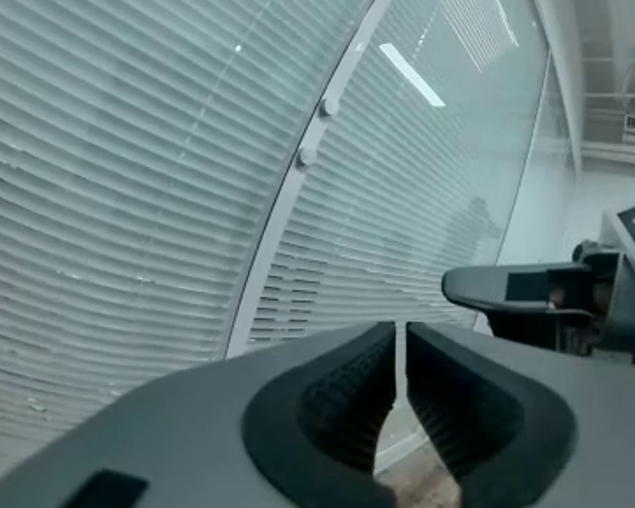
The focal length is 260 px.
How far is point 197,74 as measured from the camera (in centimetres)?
35.3

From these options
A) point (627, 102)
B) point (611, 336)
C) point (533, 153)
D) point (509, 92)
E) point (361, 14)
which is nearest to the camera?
point (611, 336)

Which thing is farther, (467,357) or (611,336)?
(611,336)

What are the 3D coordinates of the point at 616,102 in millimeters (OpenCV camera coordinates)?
(3585, -1689, 1535)

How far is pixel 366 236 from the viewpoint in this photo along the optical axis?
0.632 meters

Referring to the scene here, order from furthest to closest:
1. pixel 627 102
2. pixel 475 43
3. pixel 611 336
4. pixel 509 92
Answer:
pixel 627 102 > pixel 509 92 > pixel 475 43 > pixel 611 336

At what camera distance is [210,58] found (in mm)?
349

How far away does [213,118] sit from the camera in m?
0.391

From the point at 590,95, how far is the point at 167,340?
428.5 cm

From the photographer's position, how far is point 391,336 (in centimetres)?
10.5

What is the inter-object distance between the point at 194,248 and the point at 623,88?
13.808ft

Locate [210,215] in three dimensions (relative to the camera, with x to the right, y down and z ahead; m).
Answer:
(-0.178, -0.058, 0.447)

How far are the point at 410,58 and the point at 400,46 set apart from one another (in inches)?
1.87

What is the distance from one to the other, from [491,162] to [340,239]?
78.5 centimetres

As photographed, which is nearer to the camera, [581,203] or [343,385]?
[343,385]

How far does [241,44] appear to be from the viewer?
35.8 cm

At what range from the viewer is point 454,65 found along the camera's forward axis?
60.2 cm

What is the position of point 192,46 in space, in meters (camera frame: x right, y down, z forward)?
(-0.213, -0.294, 0.329)

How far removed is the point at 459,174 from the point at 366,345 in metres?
0.871

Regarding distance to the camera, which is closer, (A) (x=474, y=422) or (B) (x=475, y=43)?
(A) (x=474, y=422)

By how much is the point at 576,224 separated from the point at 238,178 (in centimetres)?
375.3

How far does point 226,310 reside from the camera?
0.510 meters

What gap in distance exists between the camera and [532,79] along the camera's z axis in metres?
0.918
